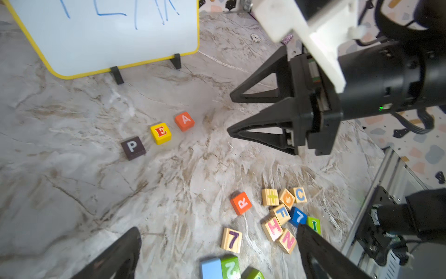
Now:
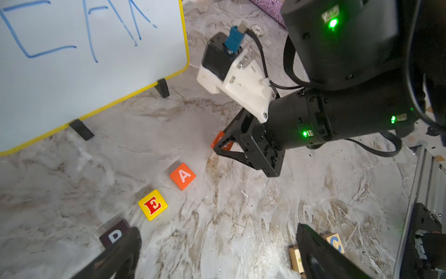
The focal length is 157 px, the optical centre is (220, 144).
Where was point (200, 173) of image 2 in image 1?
[198, 124]
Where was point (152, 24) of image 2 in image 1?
[176, 12]
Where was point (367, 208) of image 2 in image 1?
[333, 179]
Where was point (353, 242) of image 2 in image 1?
[317, 200]
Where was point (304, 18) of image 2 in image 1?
moved
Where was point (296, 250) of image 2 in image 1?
[267, 192]
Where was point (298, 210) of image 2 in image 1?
[273, 166]
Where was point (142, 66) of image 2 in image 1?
[165, 40]
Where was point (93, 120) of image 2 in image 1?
[124, 72]
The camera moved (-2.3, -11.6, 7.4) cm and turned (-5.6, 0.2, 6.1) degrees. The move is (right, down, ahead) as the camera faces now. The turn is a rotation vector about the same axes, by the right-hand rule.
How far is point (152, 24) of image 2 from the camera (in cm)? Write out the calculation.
In image 1: (176, 12)
Lens distortion: small, but non-square pixels can throw off triangulation
Depth: about 22.9 cm
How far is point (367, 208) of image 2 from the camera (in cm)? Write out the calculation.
In image 1: (333, 179)
Lens distortion: small, but non-square pixels can throw off triangulation
Depth: about 34.3 cm
